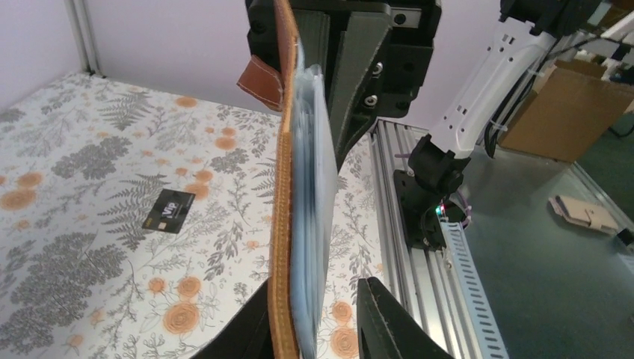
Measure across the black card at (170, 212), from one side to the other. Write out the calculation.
True size: about 5.4 cm
Edge pixels: (154, 205), (185, 218)
Apparent size = sqrt((185 - 154)^2 + (218 - 205)^2) = 34 px
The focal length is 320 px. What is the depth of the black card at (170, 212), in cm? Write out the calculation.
Depth = focal length * true size / apparent size = 320 * 5.4 / 34 = 50.8 cm
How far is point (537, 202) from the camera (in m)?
0.727
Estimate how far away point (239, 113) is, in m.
0.742
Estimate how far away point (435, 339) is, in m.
0.431
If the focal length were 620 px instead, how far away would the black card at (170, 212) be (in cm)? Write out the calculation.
Depth = focal length * true size / apparent size = 620 * 5.4 / 34 = 98.5 cm
